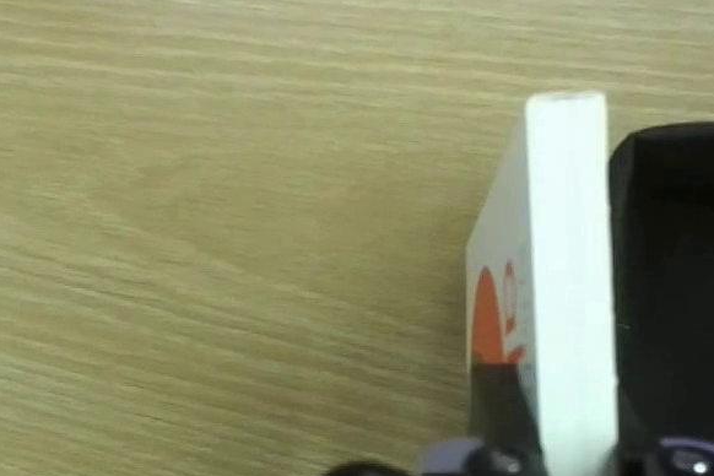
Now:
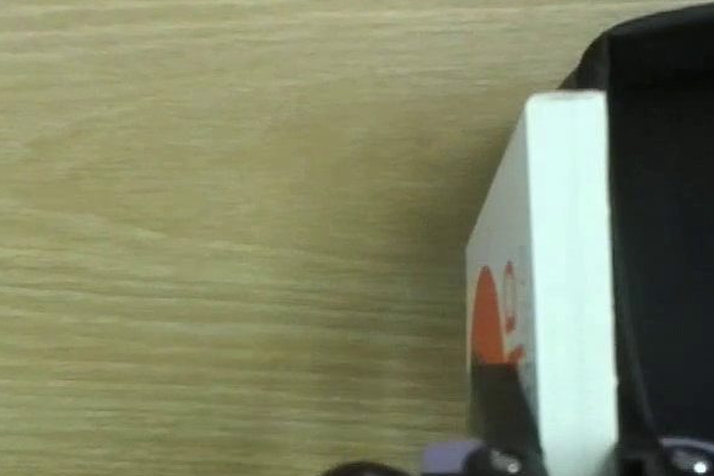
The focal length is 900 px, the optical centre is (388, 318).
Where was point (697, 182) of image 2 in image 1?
out of view
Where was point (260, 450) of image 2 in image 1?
out of view
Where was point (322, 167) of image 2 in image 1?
[393, 231]
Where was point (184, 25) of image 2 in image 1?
[294, 81]
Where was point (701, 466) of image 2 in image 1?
on the gripper
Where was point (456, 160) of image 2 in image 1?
hidden
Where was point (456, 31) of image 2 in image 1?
hidden
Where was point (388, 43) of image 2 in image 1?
[477, 123]
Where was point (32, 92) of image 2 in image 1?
[153, 124]
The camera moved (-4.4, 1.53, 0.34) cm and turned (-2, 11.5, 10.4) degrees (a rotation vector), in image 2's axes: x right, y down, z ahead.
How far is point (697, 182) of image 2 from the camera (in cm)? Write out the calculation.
Same point in image 1: out of view, so can't triangulate
Estimated depth ≈ 29.1 cm
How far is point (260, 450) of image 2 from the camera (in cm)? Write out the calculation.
Same point in image 1: out of view, so can't triangulate
Estimated depth ≈ 30.2 cm
